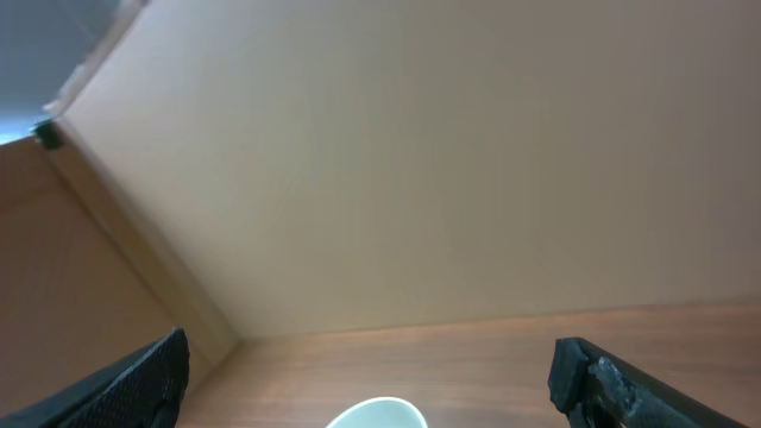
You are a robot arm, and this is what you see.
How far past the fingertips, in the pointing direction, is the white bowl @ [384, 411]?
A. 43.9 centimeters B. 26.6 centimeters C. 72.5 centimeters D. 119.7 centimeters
B.
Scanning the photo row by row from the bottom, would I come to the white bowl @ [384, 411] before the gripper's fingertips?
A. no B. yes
B.
